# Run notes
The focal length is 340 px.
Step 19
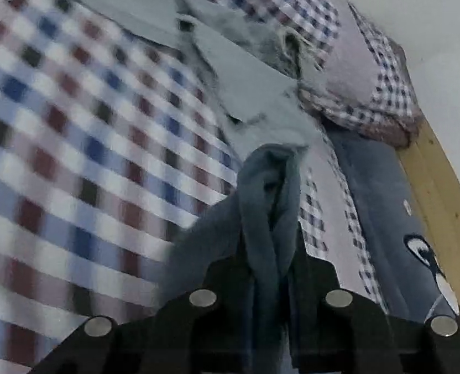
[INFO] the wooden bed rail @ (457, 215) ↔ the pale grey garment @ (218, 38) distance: 112 centimeters
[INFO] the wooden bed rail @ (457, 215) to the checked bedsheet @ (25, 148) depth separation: 87 centimeters
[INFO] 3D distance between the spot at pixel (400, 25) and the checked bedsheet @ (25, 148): 154 centimeters
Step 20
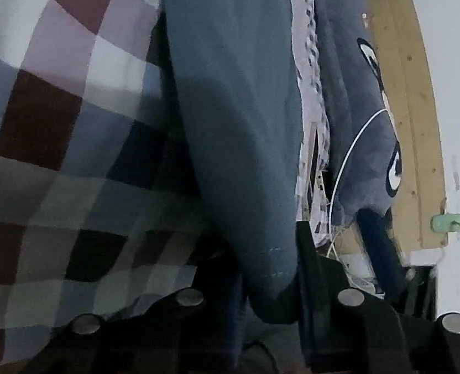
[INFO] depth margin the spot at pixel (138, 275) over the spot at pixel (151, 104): 3 centimeters
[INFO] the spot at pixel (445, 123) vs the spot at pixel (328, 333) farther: the spot at pixel (445, 123)
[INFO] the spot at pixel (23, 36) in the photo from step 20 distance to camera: 7 centimeters
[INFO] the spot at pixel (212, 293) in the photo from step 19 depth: 9 centimeters
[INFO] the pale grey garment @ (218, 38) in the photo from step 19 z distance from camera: 54 centimeters
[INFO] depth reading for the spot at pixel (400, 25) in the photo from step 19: 126 centimeters
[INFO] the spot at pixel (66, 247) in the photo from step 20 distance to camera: 11 centimeters
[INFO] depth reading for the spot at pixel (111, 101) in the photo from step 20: 11 centimeters
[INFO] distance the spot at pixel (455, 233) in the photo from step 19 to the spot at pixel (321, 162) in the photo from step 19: 66 centimeters
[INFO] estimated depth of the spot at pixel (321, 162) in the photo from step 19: 93 centimeters
